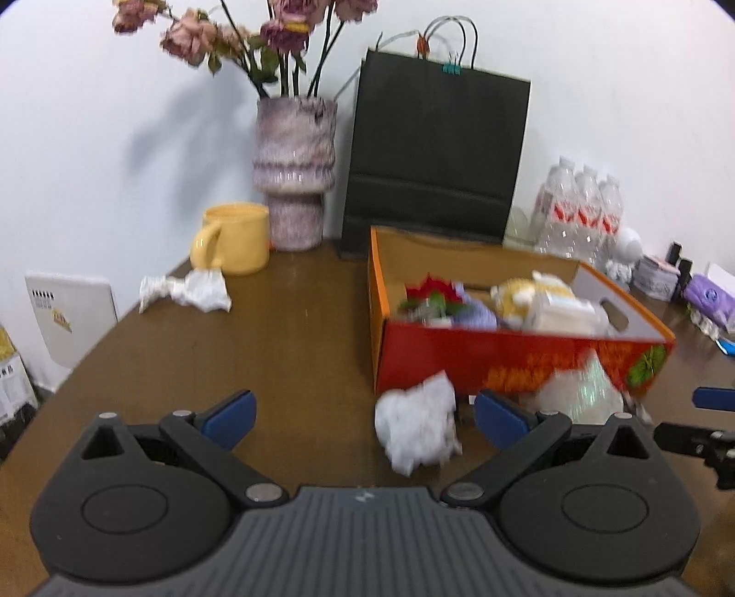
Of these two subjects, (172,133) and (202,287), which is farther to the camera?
(172,133)

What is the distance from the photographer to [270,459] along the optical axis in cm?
20.3

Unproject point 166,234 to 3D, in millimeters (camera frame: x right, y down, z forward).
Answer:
(-424, -157, 632)

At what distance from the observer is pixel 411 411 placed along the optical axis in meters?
0.212

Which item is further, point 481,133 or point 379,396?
point 481,133

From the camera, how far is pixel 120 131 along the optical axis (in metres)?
0.517

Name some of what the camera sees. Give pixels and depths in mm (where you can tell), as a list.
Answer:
- white chair (69,312)
- yellow mug (234,239): 415 mm
- crumpled white tissue (415,424): 198 mm
- orange-red cardboard box (505,362): 250 mm
- black paper bag (437,155): 464 mm

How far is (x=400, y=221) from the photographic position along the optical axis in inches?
20.03

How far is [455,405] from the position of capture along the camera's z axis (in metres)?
0.265

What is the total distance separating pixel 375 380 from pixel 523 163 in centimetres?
53.5

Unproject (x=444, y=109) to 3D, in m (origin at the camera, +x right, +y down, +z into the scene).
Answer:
(0.116, -0.290, 0.434)

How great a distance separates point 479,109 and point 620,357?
38.8 centimetres

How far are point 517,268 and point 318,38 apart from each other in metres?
0.512

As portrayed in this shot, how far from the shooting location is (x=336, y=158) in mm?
560

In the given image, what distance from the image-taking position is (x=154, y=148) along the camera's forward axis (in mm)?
544

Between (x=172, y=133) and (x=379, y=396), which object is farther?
(x=172, y=133)

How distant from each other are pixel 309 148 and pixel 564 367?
425 millimetres

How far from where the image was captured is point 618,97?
467 millimetres
